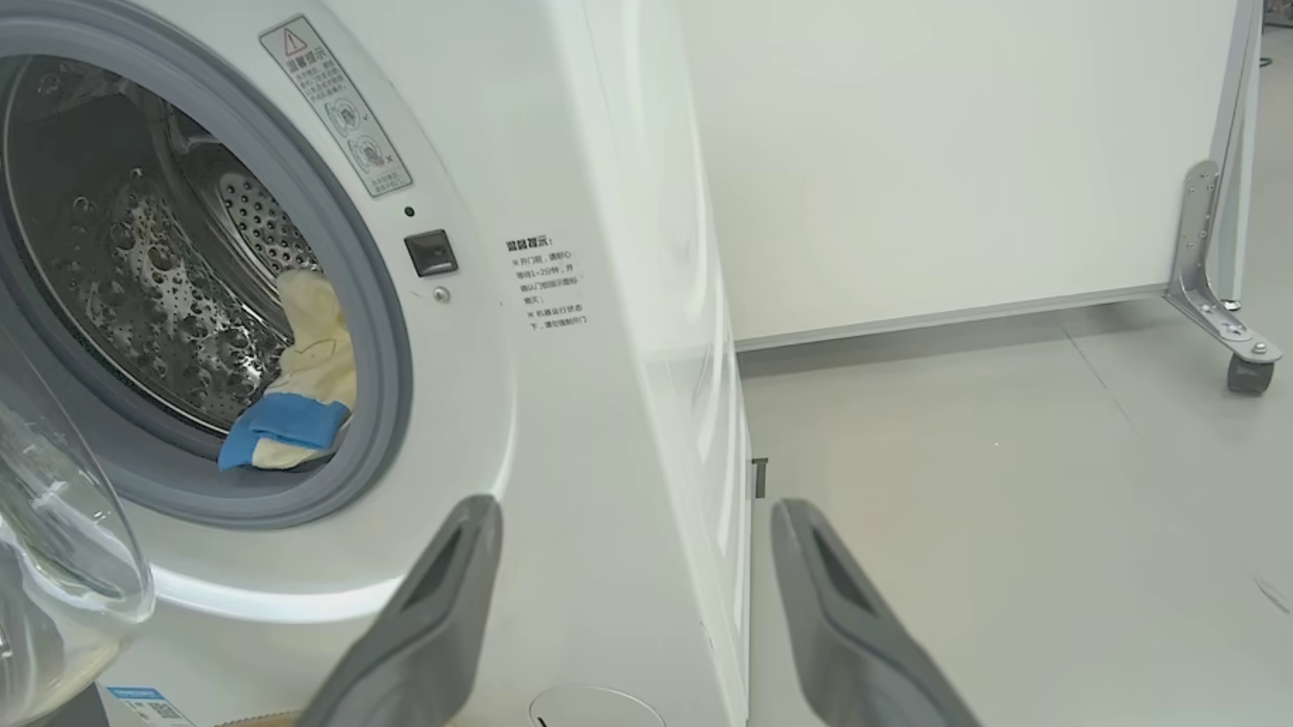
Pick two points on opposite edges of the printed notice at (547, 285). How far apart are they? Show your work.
Physical size ≈ 4.1 cm
Opposite edges: (537, 236), (557, 327)
Apparent size = √((557 − 537)² + (327 − 236)²) = 93 px
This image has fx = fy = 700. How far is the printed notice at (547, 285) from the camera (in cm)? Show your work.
Depth = focal length × physical size ÷ apparent size = 700 × 4.1 ÷ 93 = 30.9 cm
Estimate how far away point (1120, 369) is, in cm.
82.8
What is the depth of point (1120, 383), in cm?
80.7
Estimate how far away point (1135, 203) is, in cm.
78.5
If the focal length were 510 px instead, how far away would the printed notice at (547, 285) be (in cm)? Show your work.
Depth = focal length × physical size ÷ apparent size = 510 × 4.1 ÷ 93 = 22.5 cm
